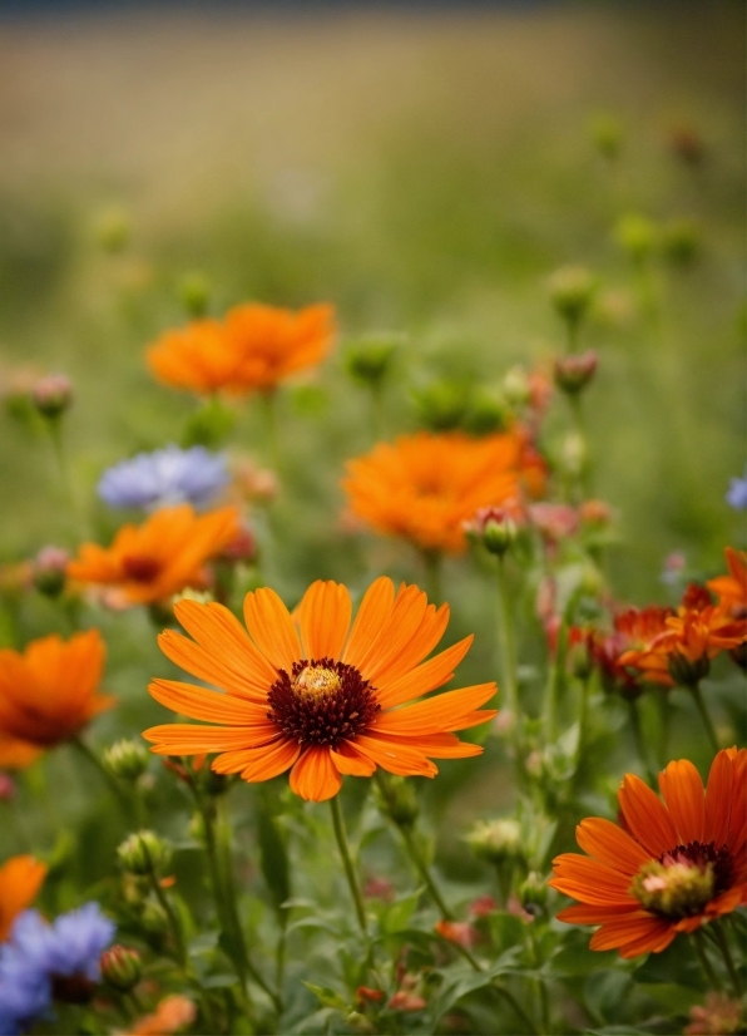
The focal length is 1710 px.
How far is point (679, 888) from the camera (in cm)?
28.6
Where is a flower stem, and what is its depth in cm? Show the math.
Position in the image: (347, 862)
Edge pixels: (332, 798), (365, 935)
Span in the image = √((365 - 332)² + (935 - 798)²) = 141 px
True span ≈ 2.6 cm
Distance from the camera = focal length · true span / span in the image = 1710 · 2.6 / 141 = 31.5 cm
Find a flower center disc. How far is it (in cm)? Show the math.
Position in the image: (321, 703)
Edge pixels: (267, 701), (377, 703)
Span in the image = √((377 - 267)² + (703 - 701)²) = 110 px
True span ≈ 2.1 cm
Distance from the camera = focal length · true span / span in the image = 1710 · 2.1 / 110 = 32.6 cm
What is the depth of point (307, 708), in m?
0.317
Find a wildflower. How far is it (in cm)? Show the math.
Position in the image: (317, 687)
Edge pixels: (149, 687), (493, 687)
Span in the image = 493 - 149 = 344 px
True span ≈ 6.4 cm
Distance from the camera = focal length · true span / span in the image = 1710 · 6.4 / 344 = 31.8 cm
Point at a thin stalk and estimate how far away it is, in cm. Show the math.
Position in the image: (506, 644)
Edge pixels: (499, 557), (514, 729)
Span in the image = √((514 - 499)² + (729 - 557)²) = 173 px
True span ≈ 3.7 cm
Distance from the camera = focal length · true span / span in the image = 1710 · 3.7 / 173 = 36.6 cm
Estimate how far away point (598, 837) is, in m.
0.301
